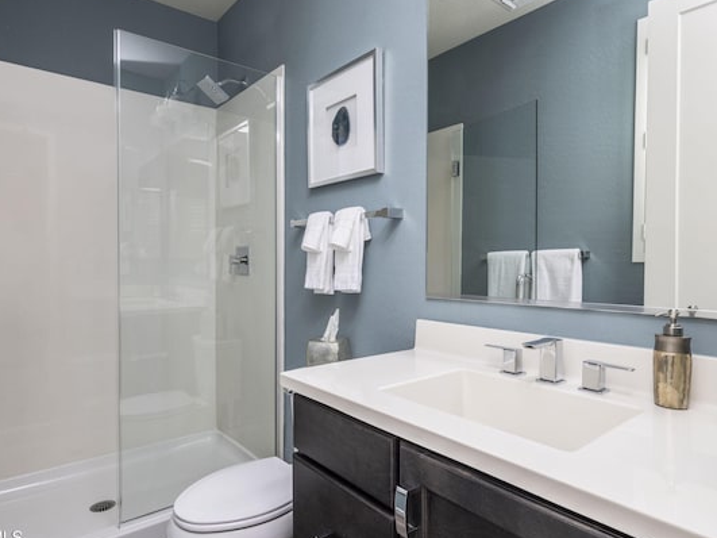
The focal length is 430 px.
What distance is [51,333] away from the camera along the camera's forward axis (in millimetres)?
2210

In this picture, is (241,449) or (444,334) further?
(241,449)

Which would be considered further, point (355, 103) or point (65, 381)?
point (65, 381)

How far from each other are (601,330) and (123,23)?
2.80 meters

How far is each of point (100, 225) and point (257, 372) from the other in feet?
3.85

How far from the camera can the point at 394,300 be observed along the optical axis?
4.89 feet

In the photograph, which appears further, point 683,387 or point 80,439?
point 80,439

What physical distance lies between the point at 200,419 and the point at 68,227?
4.00 ft

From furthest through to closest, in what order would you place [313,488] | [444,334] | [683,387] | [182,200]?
[182,200]
[444,334]
[313,488]
[683,387]

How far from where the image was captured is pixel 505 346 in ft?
3.63

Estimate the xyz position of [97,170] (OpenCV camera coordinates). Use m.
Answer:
(-1.41, -0.53, 2.32)

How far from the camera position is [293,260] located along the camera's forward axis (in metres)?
2.03

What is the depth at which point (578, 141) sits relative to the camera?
104 cm

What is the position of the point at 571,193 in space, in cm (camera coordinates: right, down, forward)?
(52, -18, 106)

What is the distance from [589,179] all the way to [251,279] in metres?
1.62

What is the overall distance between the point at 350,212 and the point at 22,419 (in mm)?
1982

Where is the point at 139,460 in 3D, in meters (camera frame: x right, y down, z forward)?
(-0.97, 0.85, 1.92)

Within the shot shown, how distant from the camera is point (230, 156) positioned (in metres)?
2.18

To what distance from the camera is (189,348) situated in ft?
7.40

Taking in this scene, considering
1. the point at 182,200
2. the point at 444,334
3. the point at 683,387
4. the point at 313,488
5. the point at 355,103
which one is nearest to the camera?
the point at 683,387

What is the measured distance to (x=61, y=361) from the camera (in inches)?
88.0

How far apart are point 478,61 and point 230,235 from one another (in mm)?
1430

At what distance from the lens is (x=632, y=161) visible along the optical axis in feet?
3.12
